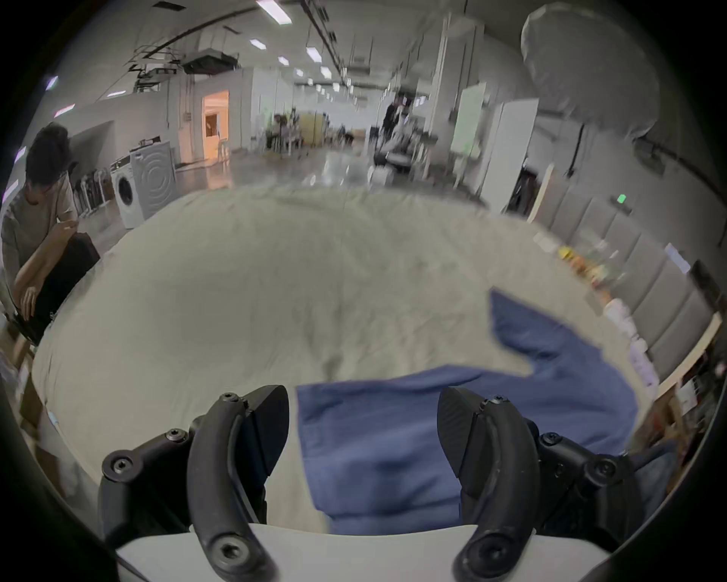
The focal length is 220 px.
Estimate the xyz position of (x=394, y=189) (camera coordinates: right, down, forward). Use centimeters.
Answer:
(42.1, -140.9, 273.1)

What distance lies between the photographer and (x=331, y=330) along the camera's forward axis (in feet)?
0.961

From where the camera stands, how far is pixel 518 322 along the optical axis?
341mm

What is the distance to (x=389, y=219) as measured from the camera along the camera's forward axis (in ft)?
1.981

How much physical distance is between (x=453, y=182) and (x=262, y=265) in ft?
14.981

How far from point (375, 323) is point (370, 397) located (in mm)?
113

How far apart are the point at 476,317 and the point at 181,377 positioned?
461 millimetres

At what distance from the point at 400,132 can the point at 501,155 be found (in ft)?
5.764

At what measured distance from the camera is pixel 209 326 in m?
0.268

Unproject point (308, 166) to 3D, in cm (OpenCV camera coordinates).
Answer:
(-106.9, -239.0, 359.7)

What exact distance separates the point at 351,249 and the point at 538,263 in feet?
2.004

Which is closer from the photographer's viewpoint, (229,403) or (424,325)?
(229,403)

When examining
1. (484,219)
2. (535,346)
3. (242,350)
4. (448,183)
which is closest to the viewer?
(242,350)

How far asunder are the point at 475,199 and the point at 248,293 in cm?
381.4

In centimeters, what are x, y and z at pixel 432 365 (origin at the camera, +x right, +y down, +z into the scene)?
(9.0, 9.7, 26.5)

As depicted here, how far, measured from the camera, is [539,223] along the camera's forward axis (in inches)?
37.15

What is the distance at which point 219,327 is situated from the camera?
270 mm

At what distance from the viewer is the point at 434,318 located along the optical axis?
33.0 centimetres

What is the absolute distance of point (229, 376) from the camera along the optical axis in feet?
0.723

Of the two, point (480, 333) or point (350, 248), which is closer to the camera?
point (480, 333)

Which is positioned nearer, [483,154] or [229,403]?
[229,403]

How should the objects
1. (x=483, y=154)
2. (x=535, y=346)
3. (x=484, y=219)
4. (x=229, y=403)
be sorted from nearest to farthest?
(x=229, y=403) → (x=535, y=346) → (x=484, y=219) → (x=483, y=154)

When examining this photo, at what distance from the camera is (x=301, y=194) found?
0.719 m
